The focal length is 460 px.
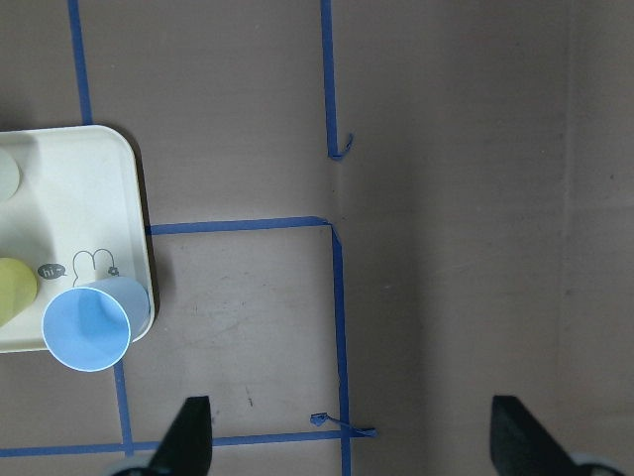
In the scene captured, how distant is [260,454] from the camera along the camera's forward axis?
1.682 feet

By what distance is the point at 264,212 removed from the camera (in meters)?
0.470

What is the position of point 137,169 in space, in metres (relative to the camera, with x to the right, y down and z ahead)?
(-0.182, -0.071, 0.460)

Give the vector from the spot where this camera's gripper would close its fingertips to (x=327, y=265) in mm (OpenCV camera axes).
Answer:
(-4, -31, 320)

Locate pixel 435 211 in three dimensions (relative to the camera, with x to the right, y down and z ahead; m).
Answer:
(0.119, -0.029, 0.474)

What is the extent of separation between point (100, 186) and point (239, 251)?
15.2 cm

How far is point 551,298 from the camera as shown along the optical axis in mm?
492

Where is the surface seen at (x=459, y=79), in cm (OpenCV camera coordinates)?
(13.8, -15.8, 45.3)

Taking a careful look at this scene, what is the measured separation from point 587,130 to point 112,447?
607 mm

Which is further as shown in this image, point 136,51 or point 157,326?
point 157,326

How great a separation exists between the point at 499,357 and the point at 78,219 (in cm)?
46.7

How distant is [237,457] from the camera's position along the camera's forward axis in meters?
0.513

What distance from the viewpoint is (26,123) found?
45.0 centimetres

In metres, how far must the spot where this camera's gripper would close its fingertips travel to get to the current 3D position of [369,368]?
0.351

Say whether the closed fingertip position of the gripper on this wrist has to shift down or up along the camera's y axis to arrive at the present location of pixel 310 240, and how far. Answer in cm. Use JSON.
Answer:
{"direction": "up", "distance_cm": 5.7}

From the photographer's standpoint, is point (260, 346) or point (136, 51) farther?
point (260, 346)

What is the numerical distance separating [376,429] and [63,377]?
0.345m

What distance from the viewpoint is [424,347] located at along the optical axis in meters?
0.497

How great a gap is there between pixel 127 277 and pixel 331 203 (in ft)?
0.733

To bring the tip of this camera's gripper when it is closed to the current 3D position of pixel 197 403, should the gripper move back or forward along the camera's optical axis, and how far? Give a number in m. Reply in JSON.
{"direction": "back", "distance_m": 0.022}

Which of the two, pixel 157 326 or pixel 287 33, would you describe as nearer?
pixel 287 33

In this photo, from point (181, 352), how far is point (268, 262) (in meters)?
0.137

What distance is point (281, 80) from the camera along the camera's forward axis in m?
0.449

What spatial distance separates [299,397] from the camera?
503mm

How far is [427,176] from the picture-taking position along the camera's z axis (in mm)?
468
